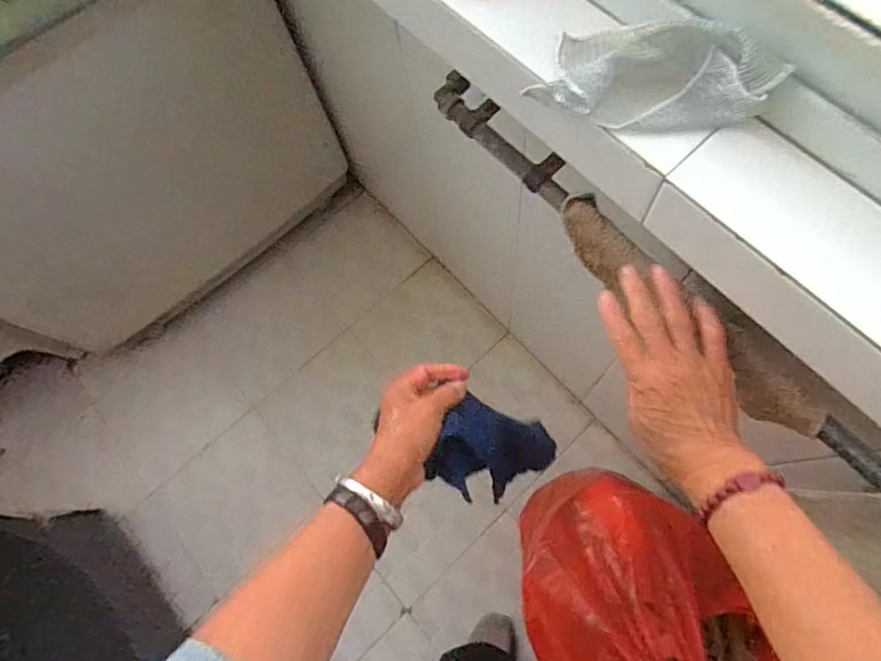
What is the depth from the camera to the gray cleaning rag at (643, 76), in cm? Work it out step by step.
Edge pixels: (525, 88), (776, 88)
Real size across the line of sight ≈ 18.3 cm
Size in the image = 776 − 525 = 251 px
Focal length ≈ 540 px
Depth = focal length × real size ÷ size in the image = 540 × 18.3 ÷ 251 = 39.4 cm
